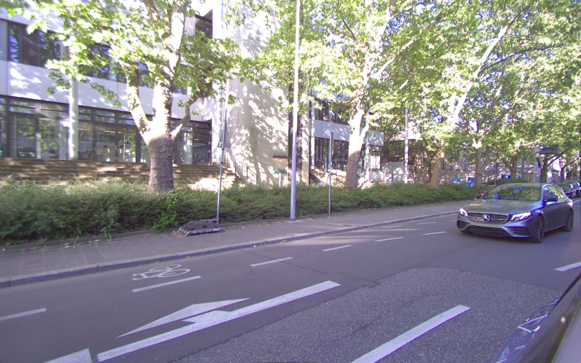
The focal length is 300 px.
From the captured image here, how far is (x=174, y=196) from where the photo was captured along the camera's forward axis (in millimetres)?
8340

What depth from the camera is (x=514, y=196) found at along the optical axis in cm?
958

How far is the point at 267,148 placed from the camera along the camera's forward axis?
20.0 m

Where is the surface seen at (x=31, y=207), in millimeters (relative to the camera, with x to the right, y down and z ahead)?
(-5410, 597, 6363)

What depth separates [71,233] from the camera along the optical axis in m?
6.72

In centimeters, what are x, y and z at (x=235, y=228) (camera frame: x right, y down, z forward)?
(-150, 142, 877)

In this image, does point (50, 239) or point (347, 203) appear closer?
point (50, 239)

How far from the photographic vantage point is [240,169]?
19034 mm

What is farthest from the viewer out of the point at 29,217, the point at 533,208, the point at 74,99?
the point at 74,99

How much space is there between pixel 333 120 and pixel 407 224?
22.3m

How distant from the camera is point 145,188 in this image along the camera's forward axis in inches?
332

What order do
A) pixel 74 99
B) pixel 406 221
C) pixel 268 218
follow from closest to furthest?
pixel 268 218 < pixel 406 221 < pixel 74 99

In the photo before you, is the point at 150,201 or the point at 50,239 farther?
the point at 150,201

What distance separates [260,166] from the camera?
772 inches

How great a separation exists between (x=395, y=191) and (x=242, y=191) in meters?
9.41

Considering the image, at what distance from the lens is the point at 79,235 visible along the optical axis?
679cm

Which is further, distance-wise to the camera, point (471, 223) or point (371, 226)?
point (371, 226)

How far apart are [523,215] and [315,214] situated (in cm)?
625

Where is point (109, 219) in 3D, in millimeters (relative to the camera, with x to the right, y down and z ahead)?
(-4152, 926, 7029)

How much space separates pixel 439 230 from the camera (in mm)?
9158

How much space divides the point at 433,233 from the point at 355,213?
13.9ft

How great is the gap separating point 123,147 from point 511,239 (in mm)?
22984

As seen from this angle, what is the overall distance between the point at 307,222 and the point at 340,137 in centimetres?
2316
